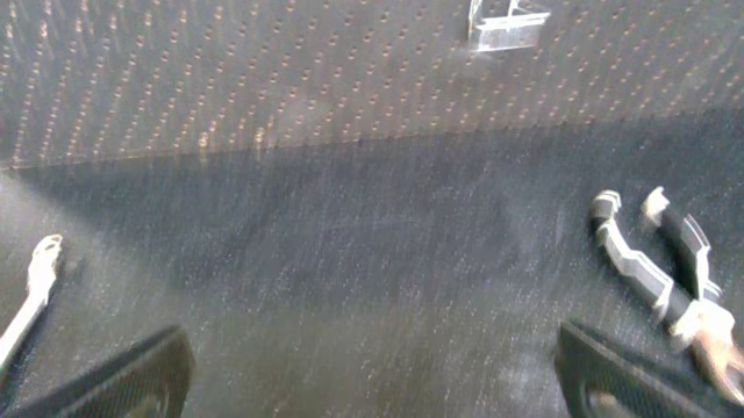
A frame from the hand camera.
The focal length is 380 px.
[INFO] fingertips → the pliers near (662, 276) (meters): 0.223
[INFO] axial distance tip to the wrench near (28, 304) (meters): 0.118
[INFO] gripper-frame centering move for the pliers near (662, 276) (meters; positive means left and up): (-0.173, -0.063)
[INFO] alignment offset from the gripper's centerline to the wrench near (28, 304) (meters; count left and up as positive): (0.244, -0.102)
